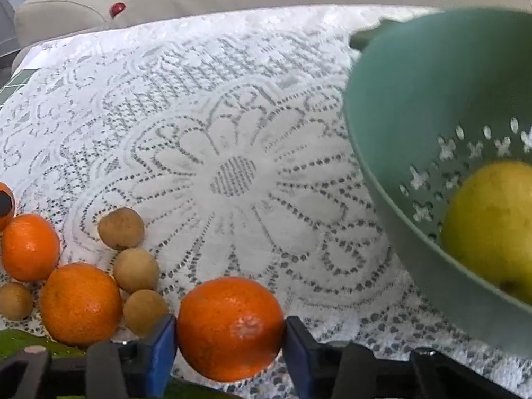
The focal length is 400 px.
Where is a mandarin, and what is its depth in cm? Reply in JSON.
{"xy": [230, 328], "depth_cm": 12.0}
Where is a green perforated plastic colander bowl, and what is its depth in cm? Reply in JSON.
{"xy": [423, 129], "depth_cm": 20.5}
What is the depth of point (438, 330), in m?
0.160
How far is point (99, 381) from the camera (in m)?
0.076
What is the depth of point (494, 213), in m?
0.125
